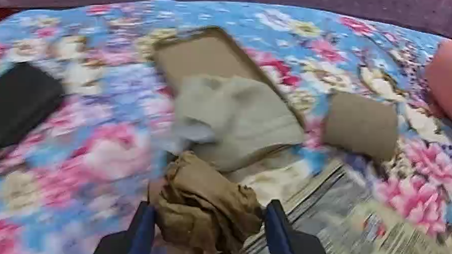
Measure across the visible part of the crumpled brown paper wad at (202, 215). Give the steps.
Physical size ≈ 4.5 cm
Edges: (162, 183), (241, 248)
Apparent size = √((241 - 162)² + (248 - 183)²) = 102 px
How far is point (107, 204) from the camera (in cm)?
17.6
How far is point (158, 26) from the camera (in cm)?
30.6
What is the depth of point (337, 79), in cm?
25.4
